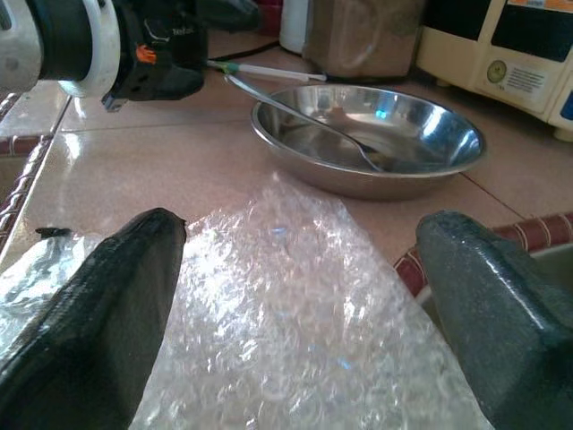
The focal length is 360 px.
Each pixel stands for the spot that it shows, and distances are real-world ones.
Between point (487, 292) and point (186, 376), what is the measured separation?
85 millimetres

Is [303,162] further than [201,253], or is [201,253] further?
[303,162]

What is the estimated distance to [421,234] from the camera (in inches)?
3.85

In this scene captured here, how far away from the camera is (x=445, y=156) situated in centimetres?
26.6

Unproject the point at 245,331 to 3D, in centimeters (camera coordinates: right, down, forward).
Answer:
(-1.3, 4.1, 11.9)

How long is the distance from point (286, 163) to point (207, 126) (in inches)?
4.85

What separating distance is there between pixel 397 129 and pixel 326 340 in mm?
230

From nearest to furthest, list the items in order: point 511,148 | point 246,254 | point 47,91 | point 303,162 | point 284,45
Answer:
point 246,254, point 303,162, point 511,148, point 47,91, point 284,45

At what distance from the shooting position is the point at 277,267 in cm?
15.4

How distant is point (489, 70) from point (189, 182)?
304mm

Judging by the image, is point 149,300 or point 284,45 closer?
point 149,300

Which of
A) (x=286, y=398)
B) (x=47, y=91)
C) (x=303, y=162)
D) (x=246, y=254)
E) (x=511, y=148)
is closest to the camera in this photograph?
(x=286, y=398)

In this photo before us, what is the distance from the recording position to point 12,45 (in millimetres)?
180

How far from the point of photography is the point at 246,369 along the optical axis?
10.9 centimetres

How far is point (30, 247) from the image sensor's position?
18.2 cm

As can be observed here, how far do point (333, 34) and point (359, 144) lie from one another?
0.190 meters

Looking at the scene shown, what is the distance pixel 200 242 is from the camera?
0.593ft

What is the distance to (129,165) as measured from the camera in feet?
0.859

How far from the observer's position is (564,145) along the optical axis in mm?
320

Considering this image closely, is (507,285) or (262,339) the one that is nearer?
(507,285)

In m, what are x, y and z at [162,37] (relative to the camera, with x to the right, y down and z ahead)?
(-0.078, -0.109, 0.227)

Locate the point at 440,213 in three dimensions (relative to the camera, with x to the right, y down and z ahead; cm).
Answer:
(4.1, 0.1, 9.4)

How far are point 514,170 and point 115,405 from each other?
30.8 cm
